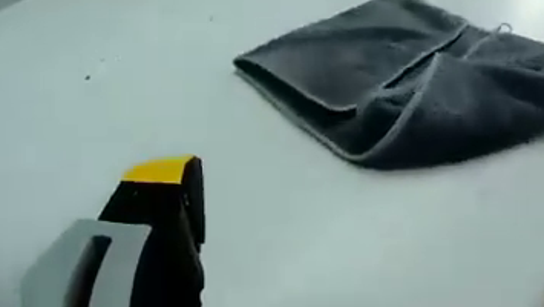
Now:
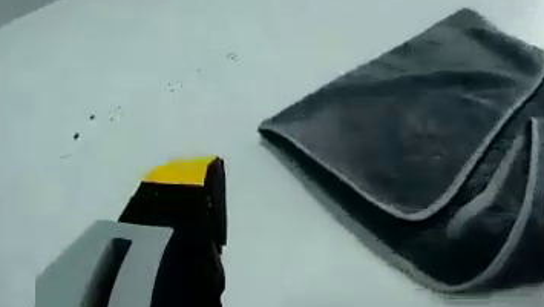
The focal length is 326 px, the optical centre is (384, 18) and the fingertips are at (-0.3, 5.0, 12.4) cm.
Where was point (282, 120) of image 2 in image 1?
[252, 54]
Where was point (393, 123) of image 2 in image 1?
[332, 57]
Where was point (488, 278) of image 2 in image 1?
[383, 147]
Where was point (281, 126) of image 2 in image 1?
[251, 57]
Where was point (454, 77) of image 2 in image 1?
[384, 32]
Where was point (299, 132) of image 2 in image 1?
[264, 60]
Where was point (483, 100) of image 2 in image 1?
[403, 46]
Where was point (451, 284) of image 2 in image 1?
[358, 154]
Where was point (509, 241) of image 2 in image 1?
[400, 120]
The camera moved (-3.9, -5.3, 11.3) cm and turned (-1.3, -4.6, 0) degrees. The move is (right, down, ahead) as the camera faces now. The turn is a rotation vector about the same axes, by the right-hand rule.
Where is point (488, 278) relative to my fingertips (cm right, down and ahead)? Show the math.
Same point in image 1: (383, 147)
Lens distortion: too large to triangulate
Depth ≈ 14.2 cm
Right of the camera ≈ 6.2 cm
Down from the camera ≈ 15.6 cm
From the fingertips = (right, down, depth) − fingertips = (6.2, 15.6, 14.2) − (-0.3, 5.0, 12.4) = (6.5, 10.6, 1.8) cm
Is that point where the fingertips would close? no
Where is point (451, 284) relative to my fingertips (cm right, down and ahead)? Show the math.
Same point in image 1: (358, 154)
Lens distortion: too large to triangulate
Depth ≈ 14.3 cm
Right of the camera ≈ 4.0 cm
Down from the camera ≈ 15.8 cm
From the fingertips = (right, down, depth) − fingertips = (4.0, 15.8, 14.3) − (-0.3, 5.0, 12.4) = (4.3, 10.8, 1.9) cm
Is that point where the fingertips would close? no
